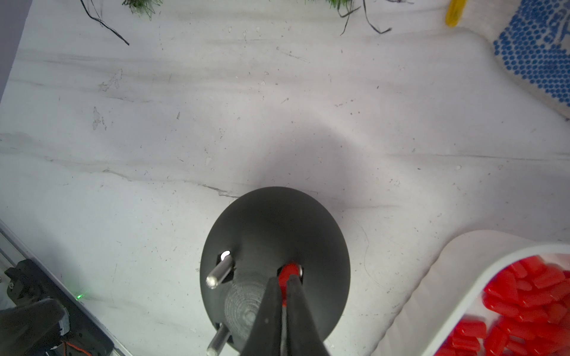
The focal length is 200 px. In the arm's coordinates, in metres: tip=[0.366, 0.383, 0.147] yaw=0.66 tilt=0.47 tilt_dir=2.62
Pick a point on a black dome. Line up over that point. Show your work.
Black dome: at (277, 221)
Spot straight below the gripper: (289, 267)
Error right in the image ~ -0.010 m
Error up in the image ~ 0.022 m
Image right, in the arm's axes = (cos(yaw), sin(yaw)) = (cos(0.66), sin(0.66)) = (0.790, 0.613)
Image up, in the arm's axes = (-sin(yaw), cos(yaw)) = (-0.613, 0.790)
Move = error right * image right + error up * image up = -0.010 * (0.790, 0.613) + 0.022 * (-0.613, 0.790) = (-0.021, 0.011) m
Goal = tip + move = (0.366, 0.383) + (-0.021, 0.011) = (0.345, 0.394) m
Distance to move = sqrt((-0.021)**2 + 0.011**2) = 0.024 m
Lined up to begin with (within 0.02 m)? 0.024 >= 0.02, so no
